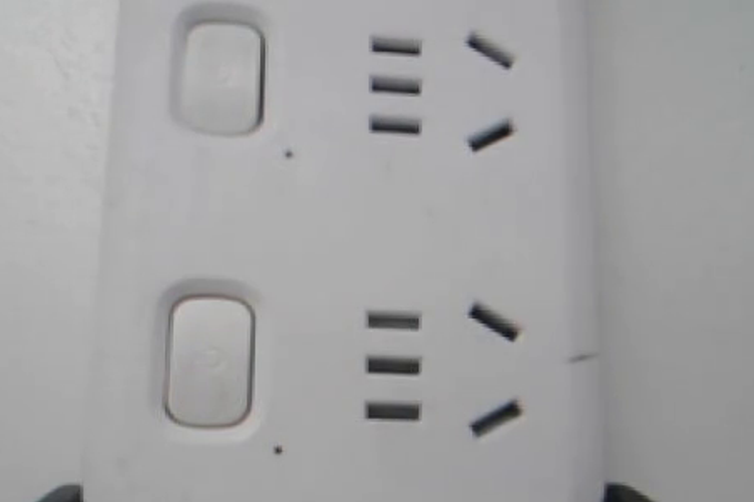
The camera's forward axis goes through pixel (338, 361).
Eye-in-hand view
Provide the 3D position vector of the switch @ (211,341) in the camera's frame, axes x right, y down, z forward, in cm.
Answer:
-1.7, -0.3, 11.0
Write the position of the power strip relative to the camera as x, y, z, in cm, using the axes x right, y down, z forward.
Answer:
0.1, 0.4, 11.0
